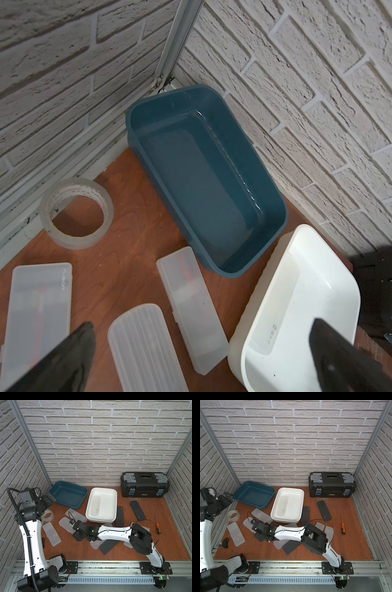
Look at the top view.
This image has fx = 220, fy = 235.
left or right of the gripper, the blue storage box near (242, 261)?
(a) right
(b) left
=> (a) right
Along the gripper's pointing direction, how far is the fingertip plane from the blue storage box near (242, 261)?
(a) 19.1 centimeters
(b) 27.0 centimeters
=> (b) 27.0 centimeters
